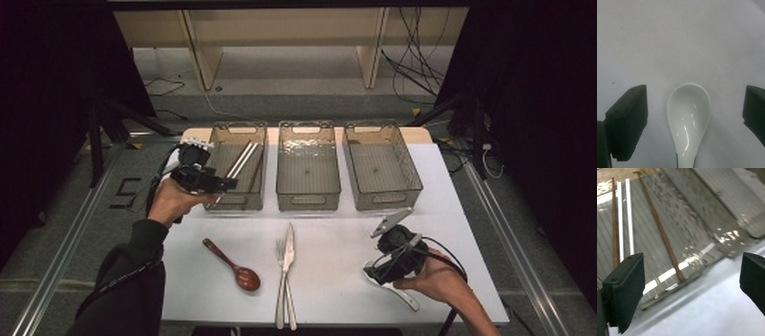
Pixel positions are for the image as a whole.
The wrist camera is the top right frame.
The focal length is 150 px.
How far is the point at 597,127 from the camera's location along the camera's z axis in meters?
0.064

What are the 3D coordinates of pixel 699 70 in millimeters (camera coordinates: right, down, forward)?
(20, -15, 168)

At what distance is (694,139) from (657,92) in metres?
0.062

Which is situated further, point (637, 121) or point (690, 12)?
point (690, 12)

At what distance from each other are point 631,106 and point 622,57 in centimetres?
11.1

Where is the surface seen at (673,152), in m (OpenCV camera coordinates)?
(-0.008, 0.071, 0.155)

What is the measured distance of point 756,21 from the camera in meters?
0.177

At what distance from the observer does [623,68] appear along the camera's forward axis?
16.7cm

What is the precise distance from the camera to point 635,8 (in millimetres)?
178

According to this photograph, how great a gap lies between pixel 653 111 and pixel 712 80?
0.071m

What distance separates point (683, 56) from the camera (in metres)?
0.170

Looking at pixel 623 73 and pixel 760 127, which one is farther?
pixel 623 73

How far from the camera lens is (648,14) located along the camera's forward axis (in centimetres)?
17.7

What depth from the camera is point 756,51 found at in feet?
0.564

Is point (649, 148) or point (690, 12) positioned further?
point (690, 12)

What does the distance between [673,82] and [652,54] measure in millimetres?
40

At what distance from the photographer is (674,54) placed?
171 millimetres
